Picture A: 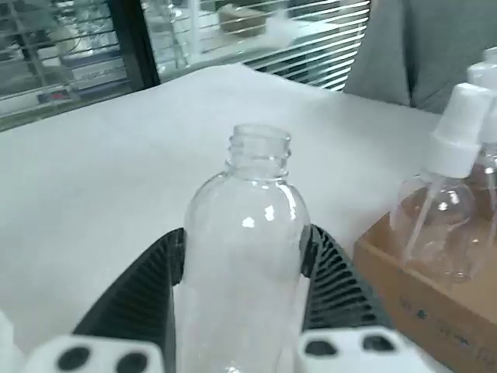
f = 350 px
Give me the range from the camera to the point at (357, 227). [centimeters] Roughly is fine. 31
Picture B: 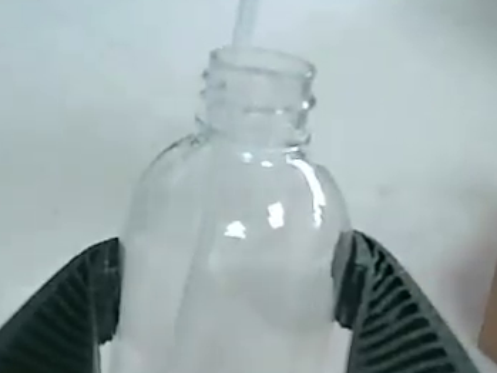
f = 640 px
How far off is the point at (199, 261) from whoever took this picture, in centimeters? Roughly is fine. 13
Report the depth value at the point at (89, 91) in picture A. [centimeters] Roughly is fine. 77
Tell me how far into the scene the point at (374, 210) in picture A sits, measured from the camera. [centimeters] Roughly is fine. 33
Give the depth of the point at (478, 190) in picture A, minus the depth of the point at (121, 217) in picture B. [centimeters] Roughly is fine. -10
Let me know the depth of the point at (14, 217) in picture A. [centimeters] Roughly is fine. 35
